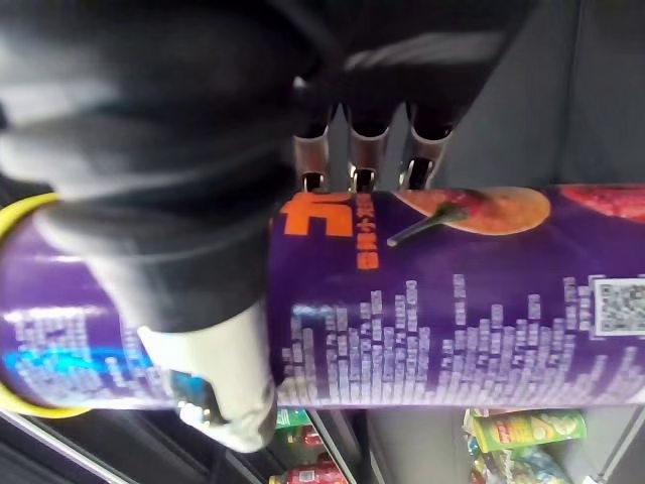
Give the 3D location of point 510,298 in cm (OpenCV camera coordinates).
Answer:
(5.4, 1.2, 8.4)

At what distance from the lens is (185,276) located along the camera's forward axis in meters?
0.054

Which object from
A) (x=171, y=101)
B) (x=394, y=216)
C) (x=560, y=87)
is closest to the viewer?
(x=171, y=101)

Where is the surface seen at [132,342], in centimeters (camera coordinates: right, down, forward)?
(-5.3, 2.6, 8.9)

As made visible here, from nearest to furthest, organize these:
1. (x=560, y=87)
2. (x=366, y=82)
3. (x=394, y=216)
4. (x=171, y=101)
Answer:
1. (x=171, y=101)
2. (x=366, y=82)
3. (x=394, y=216)
4. (x=560, y=87)

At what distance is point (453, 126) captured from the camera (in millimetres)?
102

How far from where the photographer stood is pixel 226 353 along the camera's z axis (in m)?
0.067

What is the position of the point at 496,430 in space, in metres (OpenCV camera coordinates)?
(0.381, 0.367, 0.632)

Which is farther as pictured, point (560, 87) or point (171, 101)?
point (560, 87)

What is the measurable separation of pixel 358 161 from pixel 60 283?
11.5 centimetres

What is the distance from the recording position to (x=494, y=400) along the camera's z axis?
0.095 m

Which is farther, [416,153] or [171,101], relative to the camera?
[416,153]

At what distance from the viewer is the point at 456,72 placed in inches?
2.85

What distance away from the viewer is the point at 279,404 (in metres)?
0.099

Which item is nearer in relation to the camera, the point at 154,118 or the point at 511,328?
the point at 154,118

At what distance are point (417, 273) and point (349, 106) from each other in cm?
5.0

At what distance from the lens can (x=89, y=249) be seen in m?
0.050

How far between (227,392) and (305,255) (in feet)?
0.136

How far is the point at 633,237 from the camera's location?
87 millimetres

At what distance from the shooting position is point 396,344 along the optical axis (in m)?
0.086

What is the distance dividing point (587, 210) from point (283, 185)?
0.097 metres

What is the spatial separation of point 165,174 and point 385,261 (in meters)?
0.063
